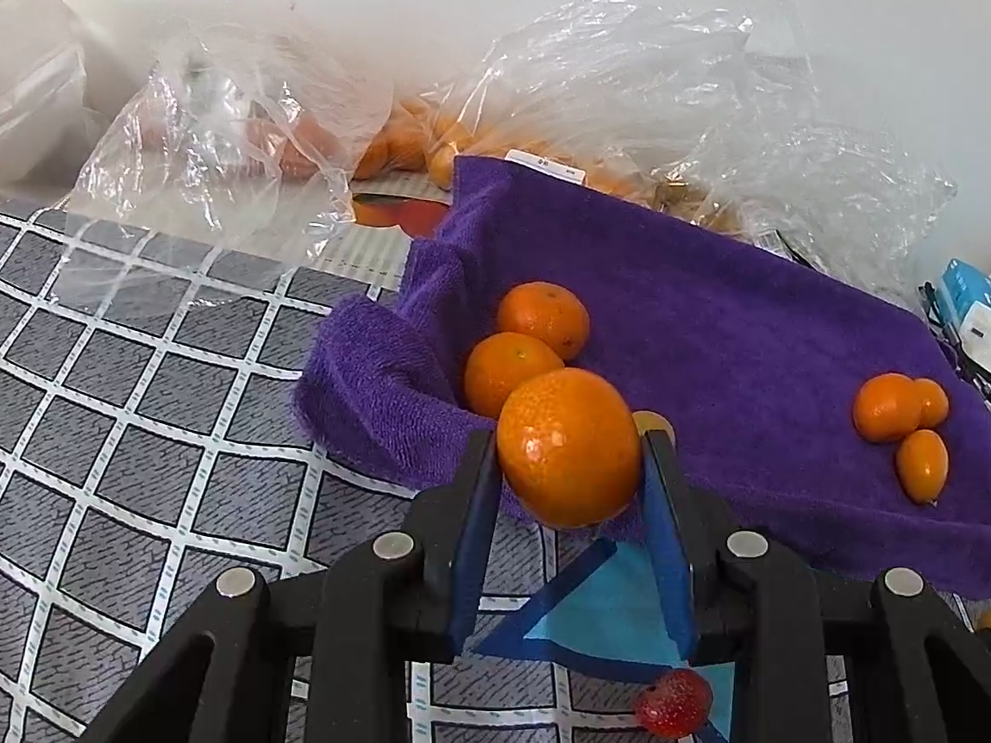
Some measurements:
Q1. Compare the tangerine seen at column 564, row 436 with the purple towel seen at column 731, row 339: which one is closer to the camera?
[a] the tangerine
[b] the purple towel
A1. [a] the tangerine

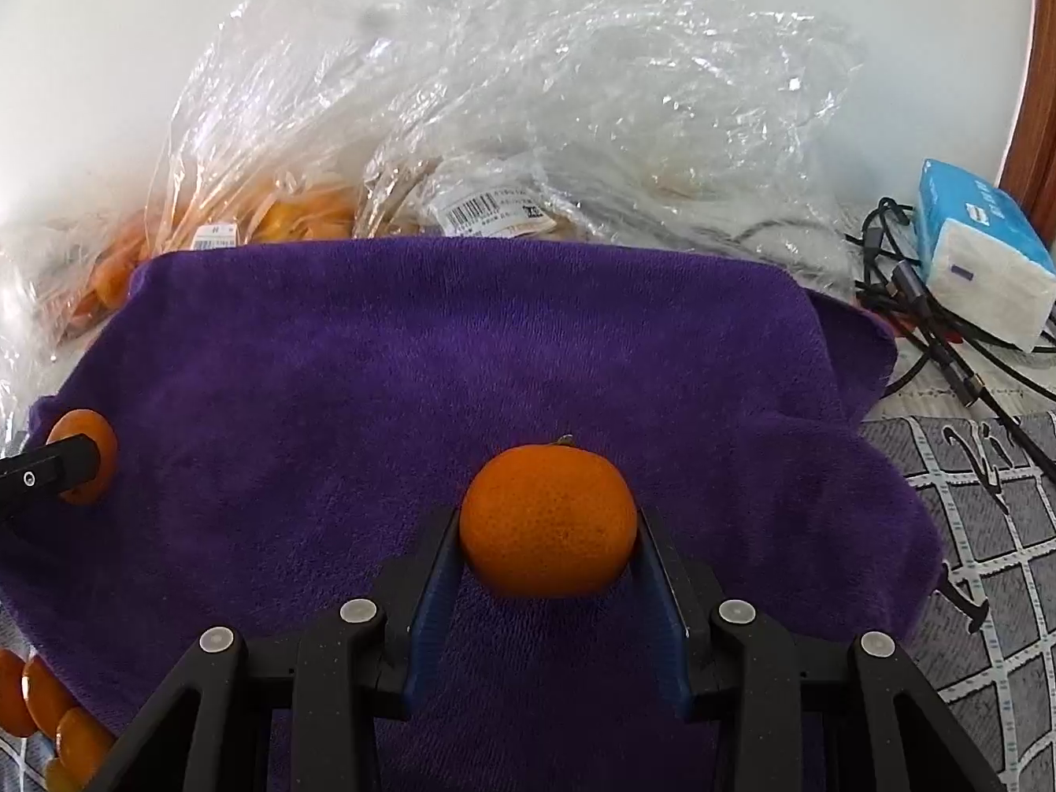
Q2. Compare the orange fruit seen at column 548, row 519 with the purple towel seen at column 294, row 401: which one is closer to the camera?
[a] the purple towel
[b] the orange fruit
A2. [b] the orange fruit

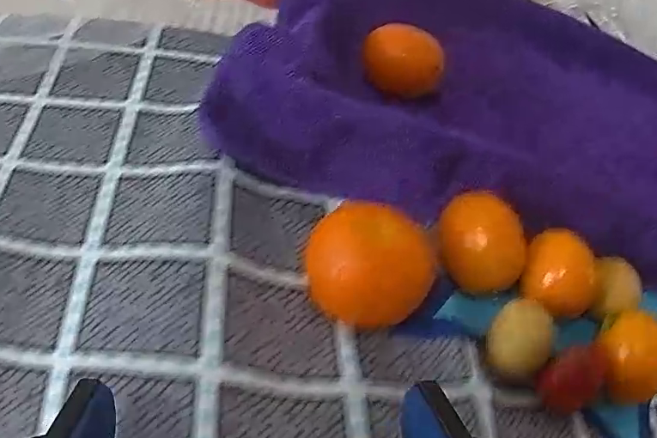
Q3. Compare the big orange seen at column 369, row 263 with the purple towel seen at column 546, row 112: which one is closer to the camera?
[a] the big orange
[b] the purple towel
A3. [a] the big orange

